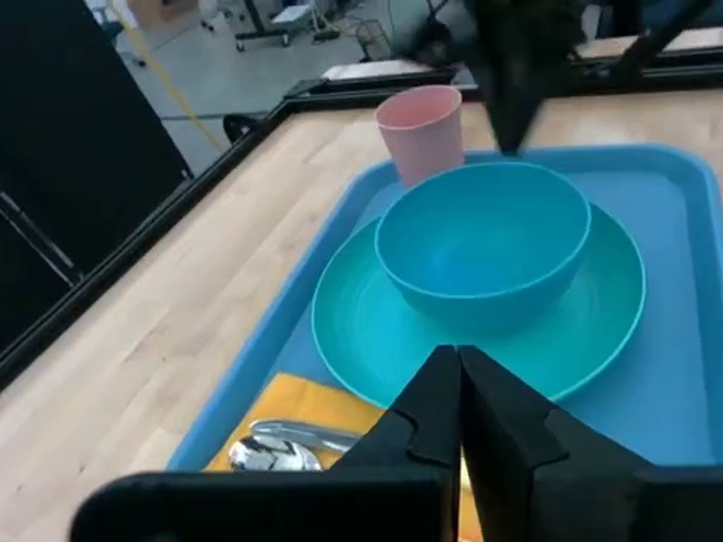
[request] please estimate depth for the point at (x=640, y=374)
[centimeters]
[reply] 31.3 centimeters from the camera.
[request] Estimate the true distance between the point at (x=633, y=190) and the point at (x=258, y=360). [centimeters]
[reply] Close to 38.2 centimeters.
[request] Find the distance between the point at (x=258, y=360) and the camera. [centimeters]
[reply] 41.4 centimeters from the camera.
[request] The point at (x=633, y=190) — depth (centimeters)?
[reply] Close to 44.9 centimeters.
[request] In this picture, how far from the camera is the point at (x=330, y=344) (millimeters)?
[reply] I'd say 387 millimeters.
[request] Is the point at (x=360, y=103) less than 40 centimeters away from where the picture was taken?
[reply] No
